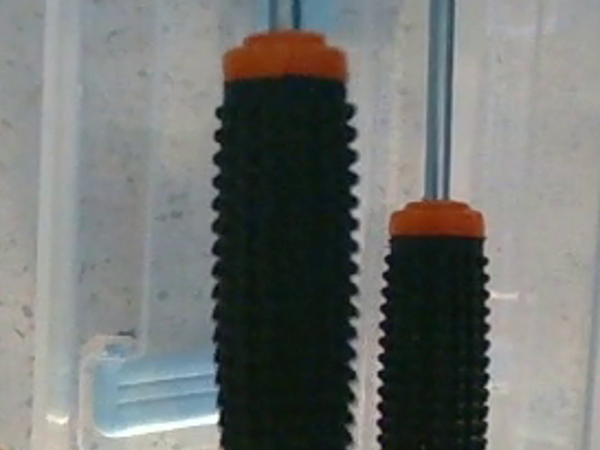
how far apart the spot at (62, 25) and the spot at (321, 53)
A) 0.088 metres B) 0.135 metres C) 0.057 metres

B

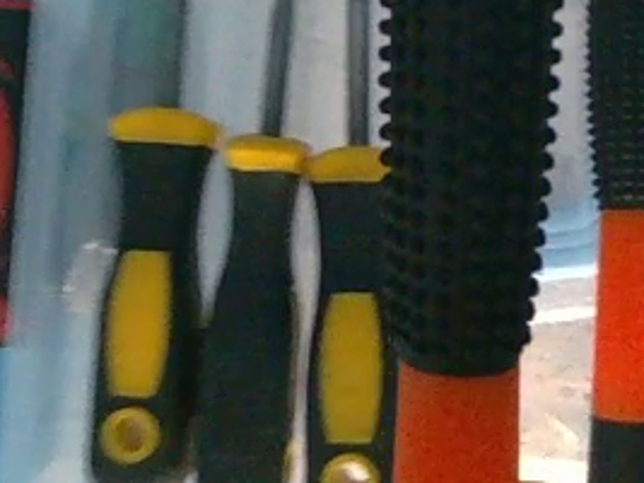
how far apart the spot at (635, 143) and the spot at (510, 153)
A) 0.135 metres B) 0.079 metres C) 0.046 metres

B

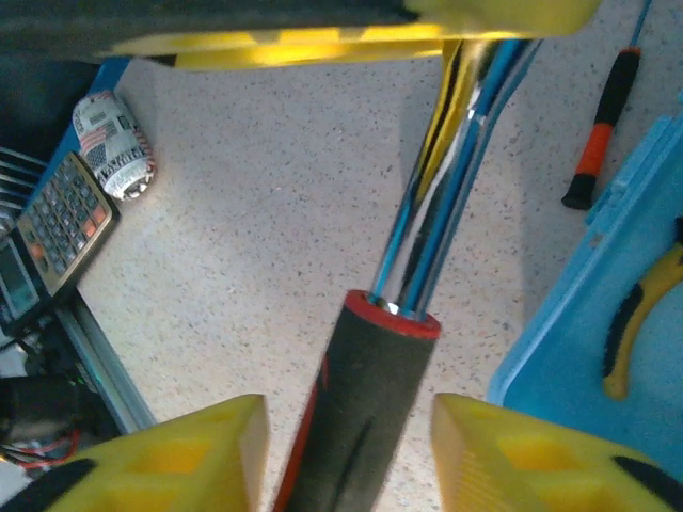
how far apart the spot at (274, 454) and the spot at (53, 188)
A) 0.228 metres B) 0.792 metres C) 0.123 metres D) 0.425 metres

D

